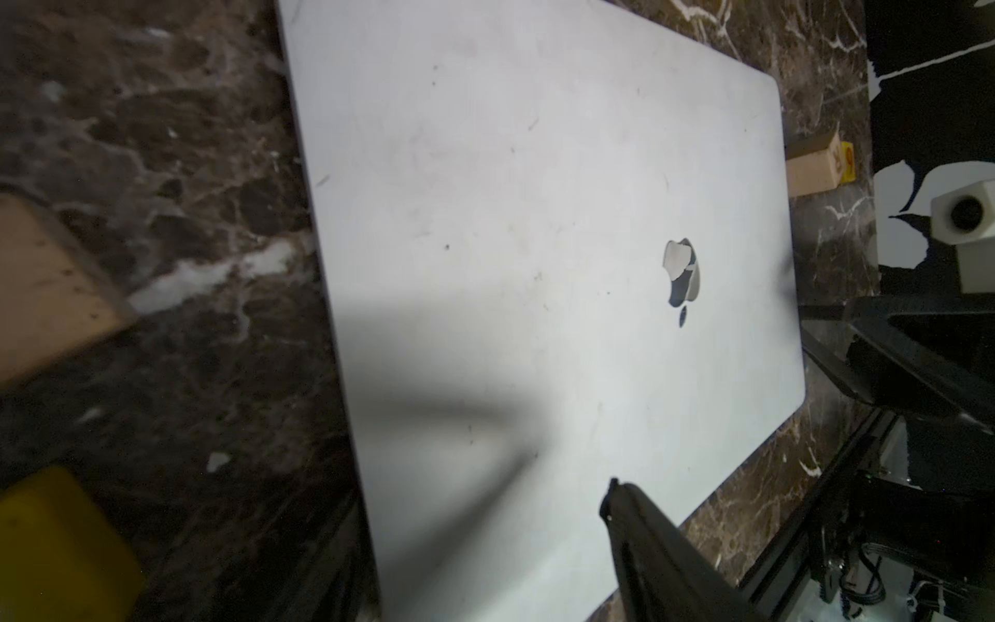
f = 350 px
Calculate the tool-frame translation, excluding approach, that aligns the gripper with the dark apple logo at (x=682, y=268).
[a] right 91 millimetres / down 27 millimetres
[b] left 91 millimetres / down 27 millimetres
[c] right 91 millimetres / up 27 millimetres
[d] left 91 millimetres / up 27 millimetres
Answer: [c]
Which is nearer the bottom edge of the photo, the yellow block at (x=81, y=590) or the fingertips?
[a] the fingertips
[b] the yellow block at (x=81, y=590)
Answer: [b]
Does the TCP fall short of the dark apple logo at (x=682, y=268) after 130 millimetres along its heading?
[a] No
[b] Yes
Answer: [a]
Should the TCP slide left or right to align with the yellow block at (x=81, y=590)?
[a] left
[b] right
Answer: [a]
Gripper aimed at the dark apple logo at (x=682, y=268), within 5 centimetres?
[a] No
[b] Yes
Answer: [a]
